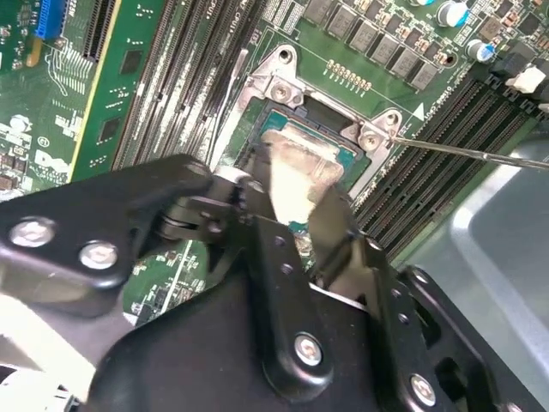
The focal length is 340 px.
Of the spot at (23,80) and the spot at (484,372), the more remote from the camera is the spot at (23,80).
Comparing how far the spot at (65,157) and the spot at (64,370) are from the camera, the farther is the spot at (65,157).
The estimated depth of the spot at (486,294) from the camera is 15.0 centimeters.
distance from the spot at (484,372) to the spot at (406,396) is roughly 3.7 centimeters
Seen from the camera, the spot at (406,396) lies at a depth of 6.3 centimeters.
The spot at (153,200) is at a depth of 8.6 centimeters.
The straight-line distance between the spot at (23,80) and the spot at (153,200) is 10.9 centimeters.
